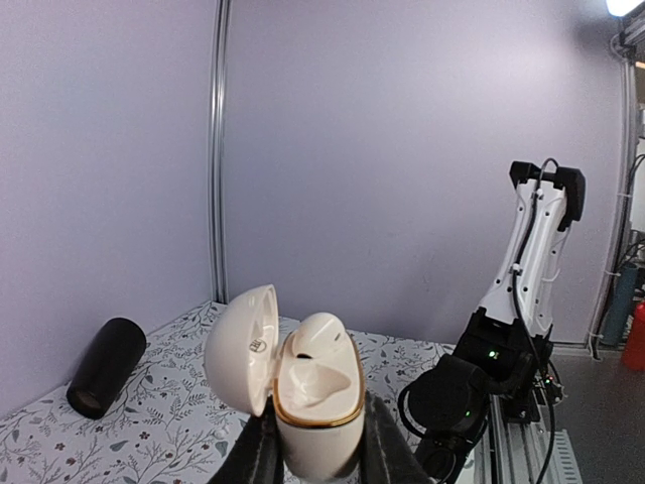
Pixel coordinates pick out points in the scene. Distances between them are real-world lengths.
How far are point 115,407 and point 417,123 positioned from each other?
0.821 m

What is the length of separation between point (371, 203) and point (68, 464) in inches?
30.62

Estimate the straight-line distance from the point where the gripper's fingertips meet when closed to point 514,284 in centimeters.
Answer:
31.6

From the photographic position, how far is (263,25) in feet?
2.585

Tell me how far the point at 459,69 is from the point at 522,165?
0.402 m

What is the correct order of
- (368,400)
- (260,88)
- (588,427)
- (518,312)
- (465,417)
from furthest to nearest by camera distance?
(260,88)
(588,427)
(518,312)
(465,417)
(368,400)

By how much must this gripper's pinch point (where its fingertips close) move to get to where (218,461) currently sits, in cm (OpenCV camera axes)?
(-14.1, 25.8, 29.9)

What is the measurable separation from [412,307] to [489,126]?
17.95 inches

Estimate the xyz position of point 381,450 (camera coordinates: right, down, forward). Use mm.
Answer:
(13, 45, 63)

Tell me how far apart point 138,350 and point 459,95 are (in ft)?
2.773

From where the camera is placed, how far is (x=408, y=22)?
670 millimetres

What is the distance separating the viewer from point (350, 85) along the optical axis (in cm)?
74.9

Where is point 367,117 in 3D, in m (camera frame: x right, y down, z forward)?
(0.109, -0.275, 0.752)

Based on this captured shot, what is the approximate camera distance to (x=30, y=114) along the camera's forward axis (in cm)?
40.2

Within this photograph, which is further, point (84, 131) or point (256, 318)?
point (84, 131)

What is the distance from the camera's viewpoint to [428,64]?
67.8 cm

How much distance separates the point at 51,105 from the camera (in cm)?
43.8

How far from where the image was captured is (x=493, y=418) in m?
0.476

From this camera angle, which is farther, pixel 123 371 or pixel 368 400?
pixel 123 371

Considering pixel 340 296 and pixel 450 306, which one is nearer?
pixel 450 306

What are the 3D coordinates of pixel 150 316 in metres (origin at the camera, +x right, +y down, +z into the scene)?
(-0.398, 0.185, 0.730)

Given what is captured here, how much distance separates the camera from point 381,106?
2.413 ft

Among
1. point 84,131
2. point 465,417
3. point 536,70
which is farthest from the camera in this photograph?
point 536,70

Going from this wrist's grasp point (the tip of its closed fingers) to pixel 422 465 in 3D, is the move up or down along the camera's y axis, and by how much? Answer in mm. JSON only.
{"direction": "down", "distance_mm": 182}

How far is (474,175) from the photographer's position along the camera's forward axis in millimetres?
696

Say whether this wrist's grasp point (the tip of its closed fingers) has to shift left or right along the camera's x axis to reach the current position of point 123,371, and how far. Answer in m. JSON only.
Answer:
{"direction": "left", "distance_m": 0.345}

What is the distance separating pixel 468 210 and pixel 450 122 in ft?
0.649
